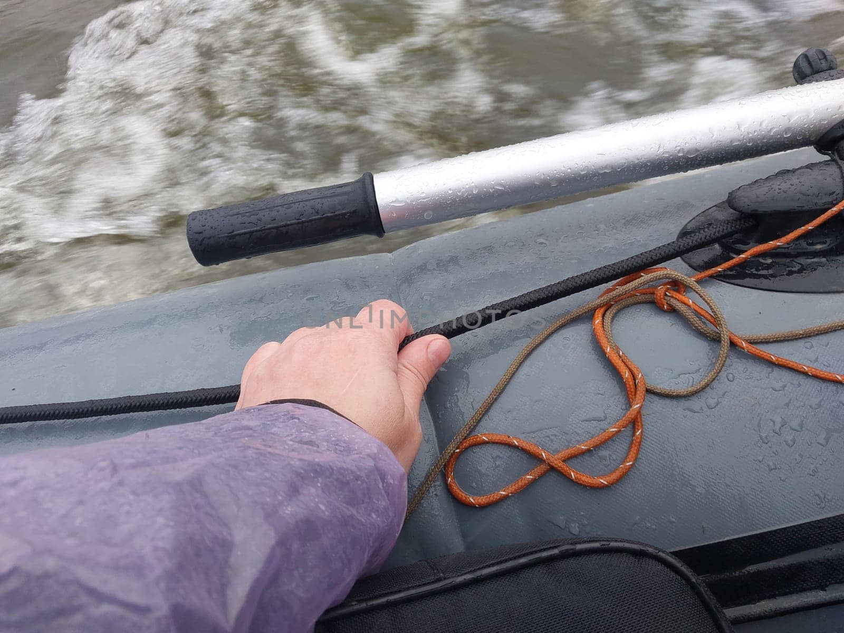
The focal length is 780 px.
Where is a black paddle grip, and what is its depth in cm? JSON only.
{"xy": [285, 221], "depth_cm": 48.7}
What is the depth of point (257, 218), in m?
0.49
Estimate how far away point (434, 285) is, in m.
0.52
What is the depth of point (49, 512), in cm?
27.6
